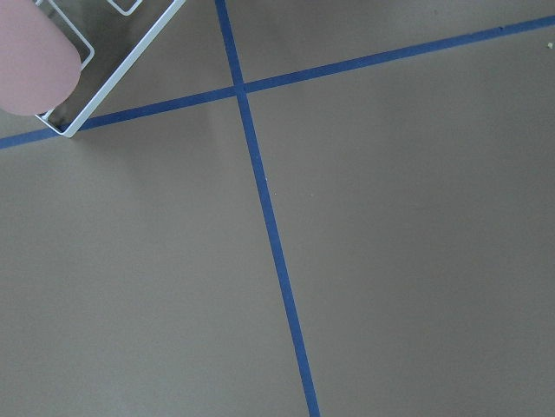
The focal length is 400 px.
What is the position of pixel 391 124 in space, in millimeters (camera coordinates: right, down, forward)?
(111, -84, 396)

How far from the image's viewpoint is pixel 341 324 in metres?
0.392

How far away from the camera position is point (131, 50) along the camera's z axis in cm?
39.0

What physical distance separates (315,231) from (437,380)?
187 mm

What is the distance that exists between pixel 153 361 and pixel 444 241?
12.02 inches

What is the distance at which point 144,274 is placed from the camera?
38.9 centimetres

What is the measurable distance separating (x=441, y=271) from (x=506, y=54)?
0.225 meters

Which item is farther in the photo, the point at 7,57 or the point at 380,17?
the point at 380,17

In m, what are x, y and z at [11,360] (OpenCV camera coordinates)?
(-0.255, 0.143, 0.384)

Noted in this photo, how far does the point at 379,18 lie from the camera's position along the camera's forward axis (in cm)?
39.7

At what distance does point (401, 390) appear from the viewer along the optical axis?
0.392m

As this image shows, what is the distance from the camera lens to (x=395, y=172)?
39.5 cm

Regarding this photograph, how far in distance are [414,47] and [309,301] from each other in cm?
27.0

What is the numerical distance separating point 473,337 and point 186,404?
0.286 metres

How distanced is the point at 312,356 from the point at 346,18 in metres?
0.331

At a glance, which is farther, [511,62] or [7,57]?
[511,62]

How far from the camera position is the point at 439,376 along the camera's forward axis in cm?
39.3

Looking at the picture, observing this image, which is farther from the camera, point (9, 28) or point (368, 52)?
point (368, 52)

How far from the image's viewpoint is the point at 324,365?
1.282ft

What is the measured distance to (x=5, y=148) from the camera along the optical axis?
0.388 m

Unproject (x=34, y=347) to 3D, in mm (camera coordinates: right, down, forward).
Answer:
(-233, 131, 385)
